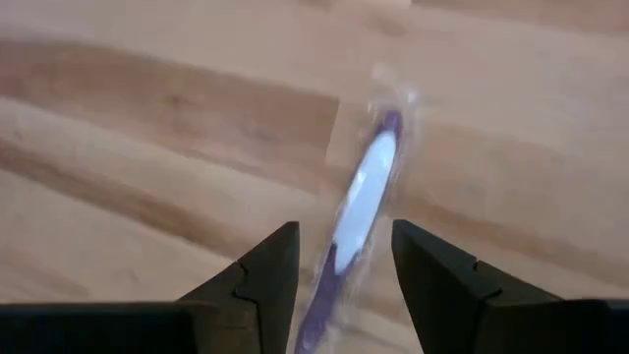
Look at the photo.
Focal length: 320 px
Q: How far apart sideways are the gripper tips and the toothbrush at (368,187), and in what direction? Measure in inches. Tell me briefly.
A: 0.4 inches to the right.
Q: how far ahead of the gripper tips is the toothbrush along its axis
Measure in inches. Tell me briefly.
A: Approx. 1.1 inches.
